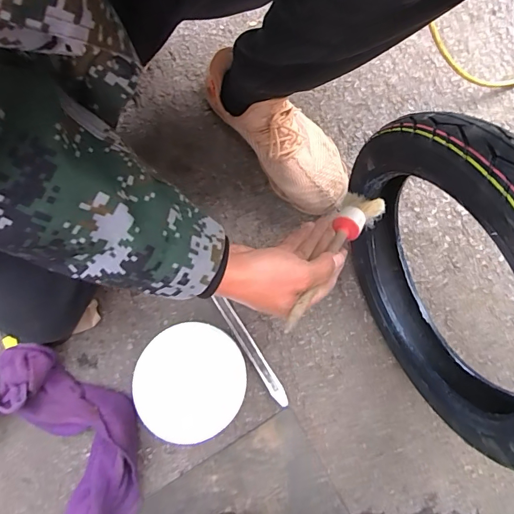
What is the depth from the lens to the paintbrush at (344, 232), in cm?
45.3
